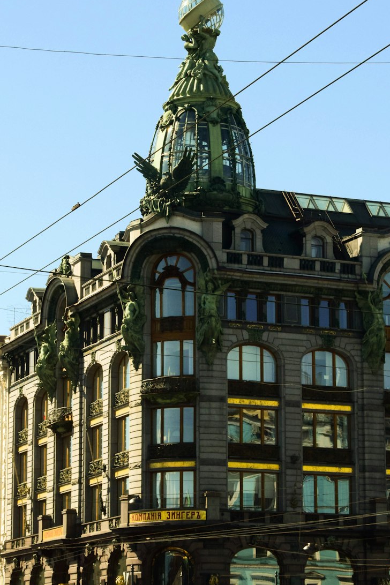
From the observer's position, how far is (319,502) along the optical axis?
72.9m

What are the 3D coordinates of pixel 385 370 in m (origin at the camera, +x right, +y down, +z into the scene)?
(10.47, 4.27, 75.70)

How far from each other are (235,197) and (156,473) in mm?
17434

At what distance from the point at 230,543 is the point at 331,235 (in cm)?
1847

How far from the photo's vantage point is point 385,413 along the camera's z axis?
75088 millimetres

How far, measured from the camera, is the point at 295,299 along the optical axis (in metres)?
74.1

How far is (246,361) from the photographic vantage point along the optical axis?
2869 inches

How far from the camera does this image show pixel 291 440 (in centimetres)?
7248

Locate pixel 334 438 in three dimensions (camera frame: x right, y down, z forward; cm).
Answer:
(746, 783, 7407)

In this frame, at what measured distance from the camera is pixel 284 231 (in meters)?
78.9

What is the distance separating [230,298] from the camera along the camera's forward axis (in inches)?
2865

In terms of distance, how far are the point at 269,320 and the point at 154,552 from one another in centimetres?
1358

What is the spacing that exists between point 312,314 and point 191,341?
705cm

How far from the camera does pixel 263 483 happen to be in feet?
235

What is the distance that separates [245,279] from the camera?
72587mm

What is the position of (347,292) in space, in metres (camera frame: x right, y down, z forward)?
(8.33, -0.01, 75.08)

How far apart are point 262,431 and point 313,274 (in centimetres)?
891

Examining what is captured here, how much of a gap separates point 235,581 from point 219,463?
6.02m
